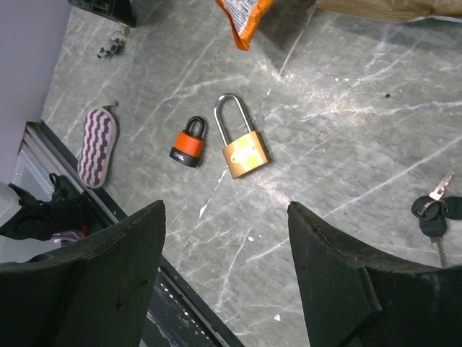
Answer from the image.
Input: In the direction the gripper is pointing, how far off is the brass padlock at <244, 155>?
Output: ~17.2 cm.
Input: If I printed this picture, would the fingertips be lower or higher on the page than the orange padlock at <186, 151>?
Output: Lower.
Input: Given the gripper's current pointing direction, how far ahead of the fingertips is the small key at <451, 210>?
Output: ~6.4 cm.
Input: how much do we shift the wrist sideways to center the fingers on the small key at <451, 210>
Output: Right: 21.0 cm.
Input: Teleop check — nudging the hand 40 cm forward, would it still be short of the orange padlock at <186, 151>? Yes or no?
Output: No.
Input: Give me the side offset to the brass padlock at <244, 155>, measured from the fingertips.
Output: Right: 1.4 cm.
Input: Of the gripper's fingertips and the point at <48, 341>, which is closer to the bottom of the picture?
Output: The point at <48, 341>.
